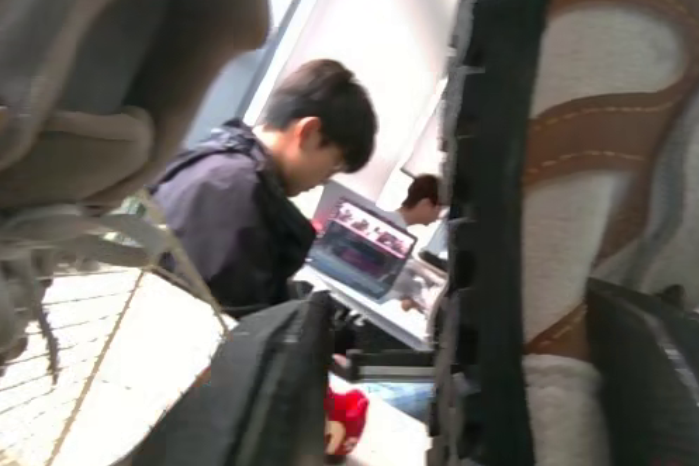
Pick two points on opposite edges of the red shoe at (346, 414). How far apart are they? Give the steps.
Physical span: about 5.9 cm
Opposite edges: (346, 392), (346, 456)
Span in the image = 456 - 392 = 64 px
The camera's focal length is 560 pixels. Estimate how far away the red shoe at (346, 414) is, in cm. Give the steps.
Distance from the camera = focal length * physical span / span in the image = 560 * 5.9 / 64 = 51.6 cm
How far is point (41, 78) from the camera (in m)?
0.14
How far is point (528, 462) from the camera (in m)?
0.08
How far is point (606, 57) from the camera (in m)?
0.09
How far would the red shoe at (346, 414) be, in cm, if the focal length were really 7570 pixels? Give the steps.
Distance from the camera = focal length * physical span / span in the image = 7570 * 5.9 / 64 = 697.9 cm
